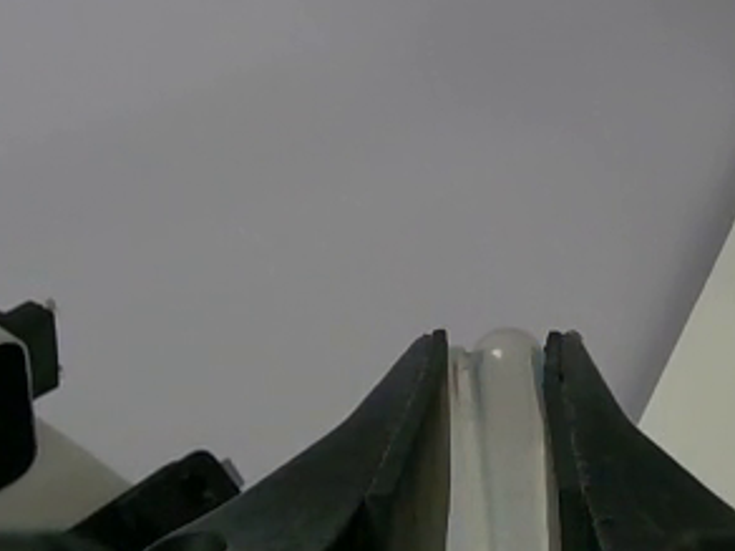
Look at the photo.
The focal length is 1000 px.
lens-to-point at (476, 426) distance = 5.9 inches
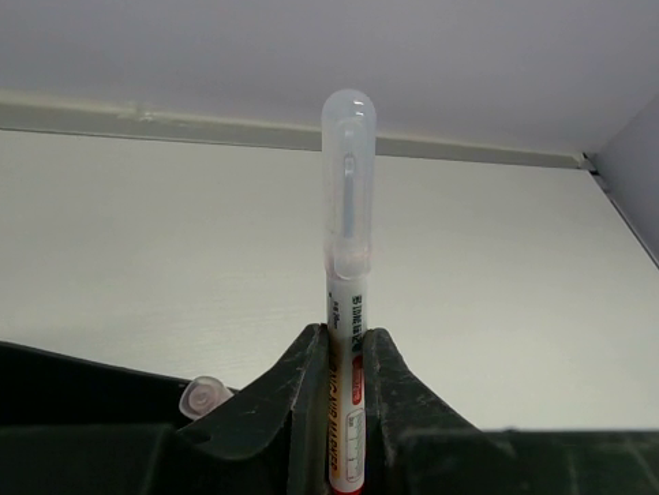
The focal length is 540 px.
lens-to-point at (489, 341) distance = 14.7 inches
